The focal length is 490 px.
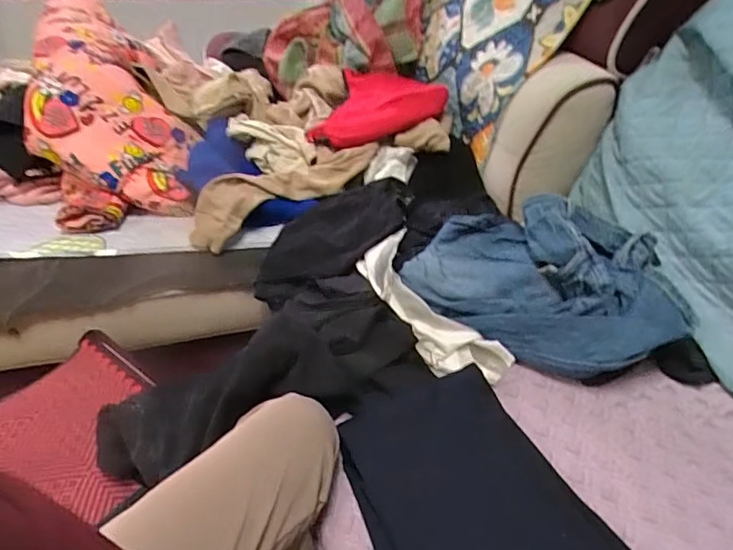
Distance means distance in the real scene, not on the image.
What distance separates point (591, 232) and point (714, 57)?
30.4 centimetres

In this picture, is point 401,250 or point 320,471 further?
point 401,250

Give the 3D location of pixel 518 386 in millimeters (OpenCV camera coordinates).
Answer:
(205, 150, 656)

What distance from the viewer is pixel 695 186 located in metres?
0.713

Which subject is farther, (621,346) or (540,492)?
(621,346)

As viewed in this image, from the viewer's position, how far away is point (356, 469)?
0.563 metres

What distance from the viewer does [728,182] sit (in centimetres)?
68.7

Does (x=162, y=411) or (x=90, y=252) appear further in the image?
(x=90, y=252)

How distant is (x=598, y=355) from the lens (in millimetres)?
627

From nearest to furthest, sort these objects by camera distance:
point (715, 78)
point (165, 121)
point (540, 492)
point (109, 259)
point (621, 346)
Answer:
point (540, 492)
point (621, 346)
point (715, 78)
point (109, 259)
point (165, 121)

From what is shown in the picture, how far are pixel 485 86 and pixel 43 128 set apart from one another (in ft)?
2.874

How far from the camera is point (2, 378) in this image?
2.789 ft

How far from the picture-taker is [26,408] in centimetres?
70.8

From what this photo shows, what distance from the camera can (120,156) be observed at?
37.62 inches

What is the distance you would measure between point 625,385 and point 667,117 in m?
0.424

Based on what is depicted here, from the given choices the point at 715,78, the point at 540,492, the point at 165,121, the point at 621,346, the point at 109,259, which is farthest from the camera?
the point at 165,121

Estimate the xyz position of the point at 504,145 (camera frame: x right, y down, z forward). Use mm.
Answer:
(273, -257, 963)

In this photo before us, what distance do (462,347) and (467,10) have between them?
78.4cm

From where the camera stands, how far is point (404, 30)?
121.3 cm

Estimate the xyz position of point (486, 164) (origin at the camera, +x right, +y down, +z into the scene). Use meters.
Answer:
(0.249, -0.229, 1.009)

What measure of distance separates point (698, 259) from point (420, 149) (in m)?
0.565

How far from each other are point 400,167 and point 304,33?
73.2cm

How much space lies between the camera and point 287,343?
65.9cm
